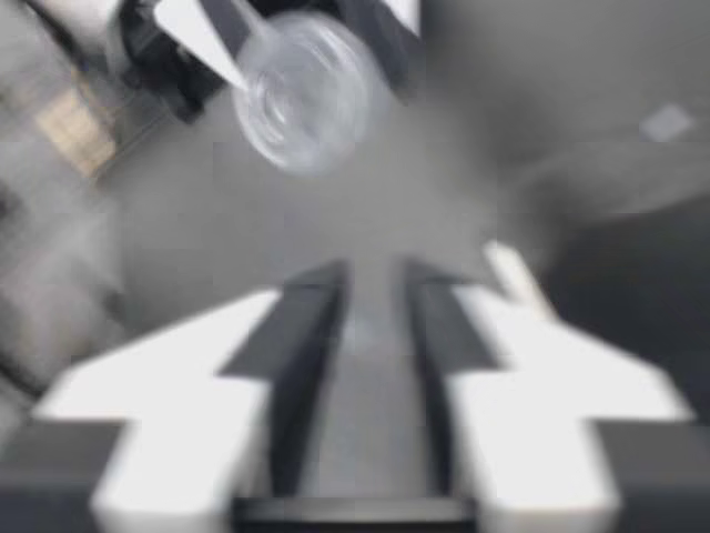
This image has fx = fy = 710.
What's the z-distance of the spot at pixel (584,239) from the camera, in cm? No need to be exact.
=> 37
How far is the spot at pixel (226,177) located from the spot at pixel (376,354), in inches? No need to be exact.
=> 10
